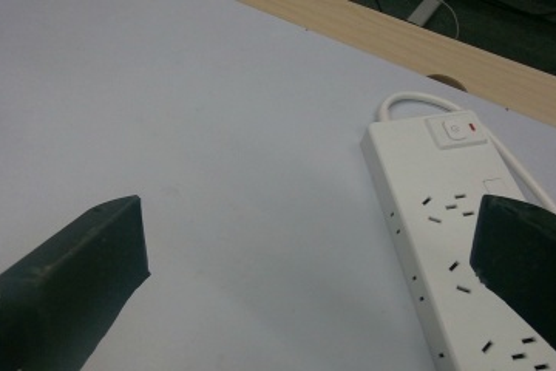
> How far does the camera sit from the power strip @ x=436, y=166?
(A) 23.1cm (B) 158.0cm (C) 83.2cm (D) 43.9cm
(A)
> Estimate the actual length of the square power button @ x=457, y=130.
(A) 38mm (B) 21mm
(A)
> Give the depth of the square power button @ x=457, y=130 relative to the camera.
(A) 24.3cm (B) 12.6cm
(A)
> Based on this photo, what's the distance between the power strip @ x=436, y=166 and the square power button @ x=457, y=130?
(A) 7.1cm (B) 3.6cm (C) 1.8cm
(B)
